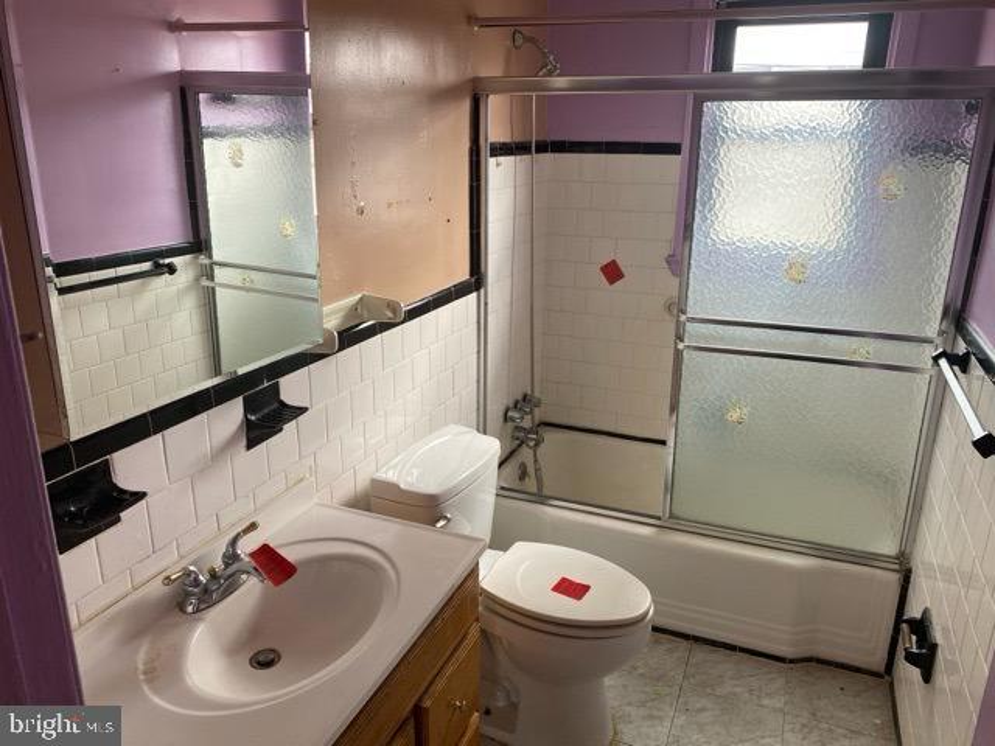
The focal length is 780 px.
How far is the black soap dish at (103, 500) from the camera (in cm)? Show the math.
Opposite edges: (56, 541), (146, 493)
True span ≈ 16.7 cm
Span in the image = √((146 − 56)² + (541 − 493)²) = 102 px
Depth = focal length × true span ÷ span in the image = 780 × 16.7 ÷ 102 = 127.7 cm
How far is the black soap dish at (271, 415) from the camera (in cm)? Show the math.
Opposite edges: (245, 447), (308, 409)
True span ≈ 15.9 cm
Span in the image = √((308 − 245)² + (447 − 409)²) = 74 px
Depth = focal length × true span ÷ span in the image = 780 × 15.9 ÷ 74 = 167.6 cm
